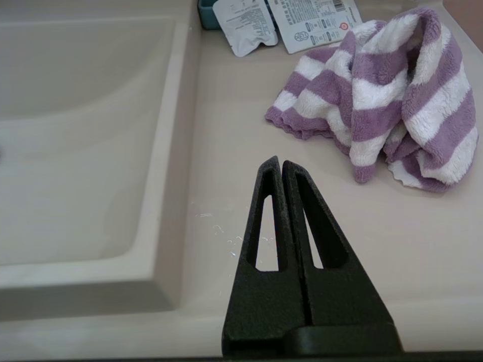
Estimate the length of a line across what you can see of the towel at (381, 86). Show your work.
True size ~ 17.6 cm
Edges: (324, 47), (475, 150)
Size in pixels = sqrt((475 - 324)**2 + (150 - 47)**2) = 183 px
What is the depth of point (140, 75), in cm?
41.2
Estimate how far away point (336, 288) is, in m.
0.075
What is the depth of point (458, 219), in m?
0.276
